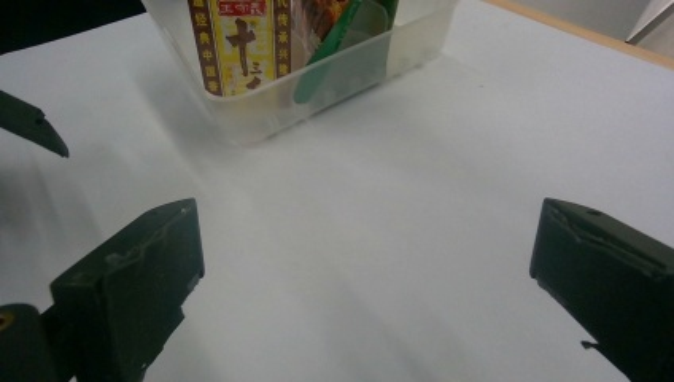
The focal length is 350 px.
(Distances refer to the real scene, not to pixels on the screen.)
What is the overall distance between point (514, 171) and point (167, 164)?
0.244m

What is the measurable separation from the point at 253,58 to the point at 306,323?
166 mm

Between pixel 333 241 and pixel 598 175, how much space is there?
17.9 centimetres

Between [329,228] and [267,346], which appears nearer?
[267,346]

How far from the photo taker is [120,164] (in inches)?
10.08

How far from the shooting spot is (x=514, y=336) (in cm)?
16.6

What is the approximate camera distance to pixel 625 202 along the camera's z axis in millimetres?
210

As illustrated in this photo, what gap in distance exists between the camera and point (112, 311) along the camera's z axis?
57 millimetres

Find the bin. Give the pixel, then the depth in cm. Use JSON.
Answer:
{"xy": [334, 89], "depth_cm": 26.2}

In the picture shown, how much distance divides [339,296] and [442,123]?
15.5 centimetres

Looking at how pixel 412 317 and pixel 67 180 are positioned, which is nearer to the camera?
pixel 412 317

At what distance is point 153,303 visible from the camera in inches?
2.65

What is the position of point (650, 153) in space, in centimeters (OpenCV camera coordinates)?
(21.4, -2.5, 23.3)

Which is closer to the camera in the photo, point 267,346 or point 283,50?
point 267,346

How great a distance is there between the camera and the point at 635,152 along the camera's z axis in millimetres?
235

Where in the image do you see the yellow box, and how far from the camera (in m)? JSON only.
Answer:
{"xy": [240, 38], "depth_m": 0.214}

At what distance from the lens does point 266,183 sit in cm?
23.6

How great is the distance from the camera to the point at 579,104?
0.268m

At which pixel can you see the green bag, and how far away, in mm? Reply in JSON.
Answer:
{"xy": [342, 32], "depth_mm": 234}

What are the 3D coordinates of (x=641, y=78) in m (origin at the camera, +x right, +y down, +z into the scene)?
(0.252, -0.092, 0.284)
